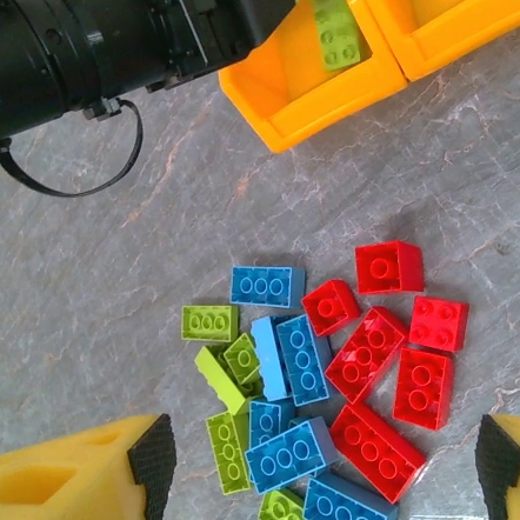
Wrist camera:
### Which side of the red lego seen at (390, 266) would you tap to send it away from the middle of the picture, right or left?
left

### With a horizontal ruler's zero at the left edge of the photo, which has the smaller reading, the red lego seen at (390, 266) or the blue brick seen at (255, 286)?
the blue brick

